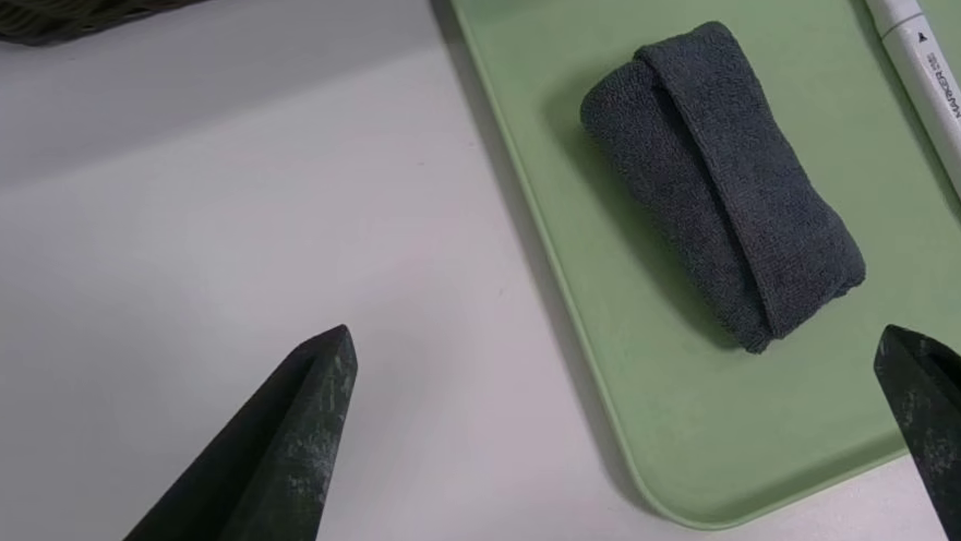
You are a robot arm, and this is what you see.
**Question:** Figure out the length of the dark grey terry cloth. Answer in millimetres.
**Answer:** approx. 114 mm

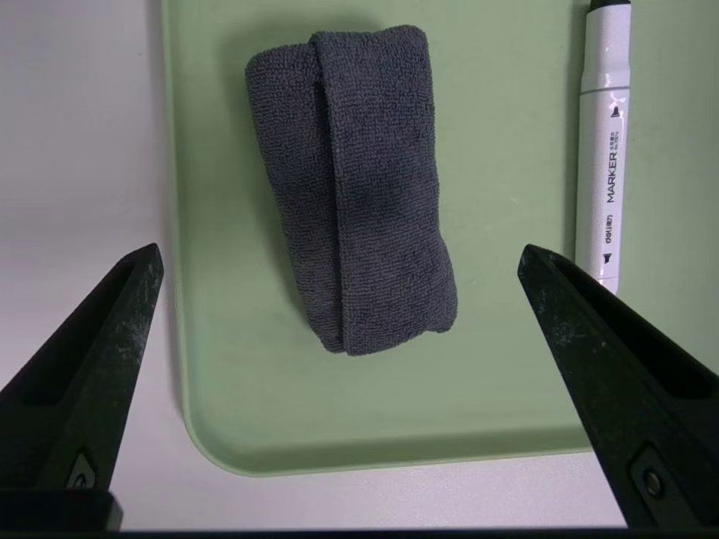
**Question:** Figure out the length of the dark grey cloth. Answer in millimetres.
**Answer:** approx. 113 mm

